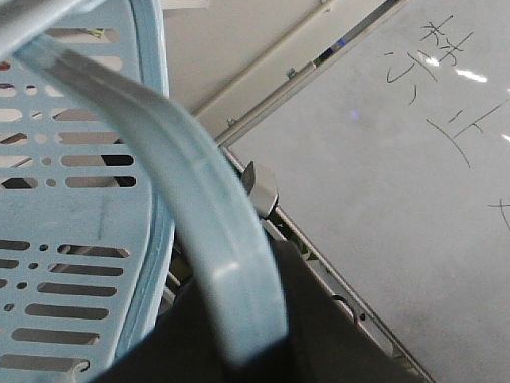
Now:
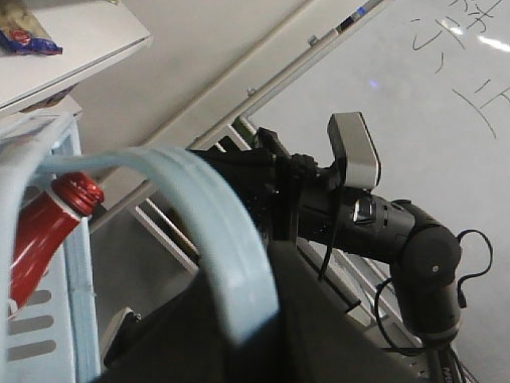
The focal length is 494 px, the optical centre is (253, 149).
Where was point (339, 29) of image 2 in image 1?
[317, 62]
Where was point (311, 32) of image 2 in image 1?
[289, 65]
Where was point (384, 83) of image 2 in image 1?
[361, 113]
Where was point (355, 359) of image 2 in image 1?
on the gripper
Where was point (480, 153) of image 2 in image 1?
[455, 181]
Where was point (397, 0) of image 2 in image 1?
[372, 35]
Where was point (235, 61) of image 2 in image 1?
[218, 93]
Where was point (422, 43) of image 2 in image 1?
[397, 76]
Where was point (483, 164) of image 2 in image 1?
[458, 192]
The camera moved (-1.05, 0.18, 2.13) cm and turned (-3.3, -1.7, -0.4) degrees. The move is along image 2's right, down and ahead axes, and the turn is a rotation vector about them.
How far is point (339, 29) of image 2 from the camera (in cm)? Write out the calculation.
Match in image 1: (317, 62)
Lens distortion: small
Corrected for the turn = (317, 62) rotated by (3.3, 1.7, 0.4) degrees = (334, 32)
Disparity in x = 334 - 339 = -5 px, too small to triangulate
Depth ≈ 121.0 cm
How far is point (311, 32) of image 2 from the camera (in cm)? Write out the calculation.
Match in image 1: (289, 65)
Lens distortion: small
Corrected for the turn = (289, 65) rotated by (3.3, 1.7, 0.4) degrees = (305, 35)
Disparity in x = 305 - 311 = -6 px, too small to triangulate
Depth ≈ 140.1 cm
